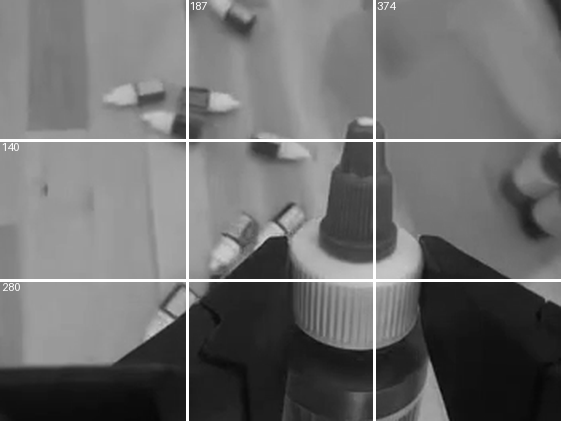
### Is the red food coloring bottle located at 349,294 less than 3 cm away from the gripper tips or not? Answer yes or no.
Yes.

